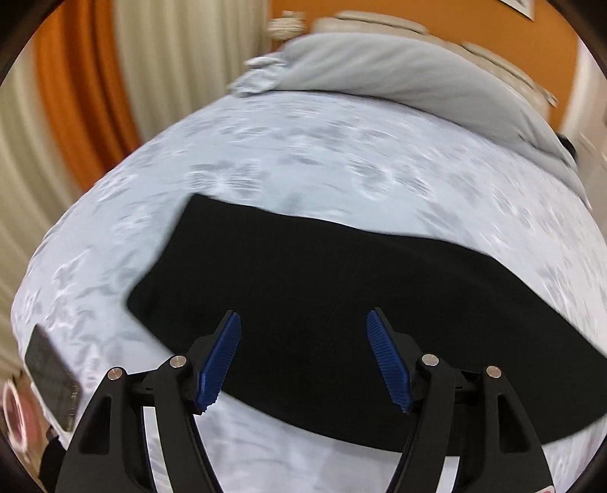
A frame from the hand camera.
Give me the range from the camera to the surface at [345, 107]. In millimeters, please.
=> 571 mm
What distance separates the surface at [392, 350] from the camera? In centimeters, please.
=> 8.3 cm
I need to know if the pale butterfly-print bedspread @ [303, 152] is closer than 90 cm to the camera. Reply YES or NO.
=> YES
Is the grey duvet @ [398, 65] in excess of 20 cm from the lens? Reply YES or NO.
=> YES
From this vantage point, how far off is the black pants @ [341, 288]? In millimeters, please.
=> 210 mm
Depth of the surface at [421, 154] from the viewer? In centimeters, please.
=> 41.5 cm
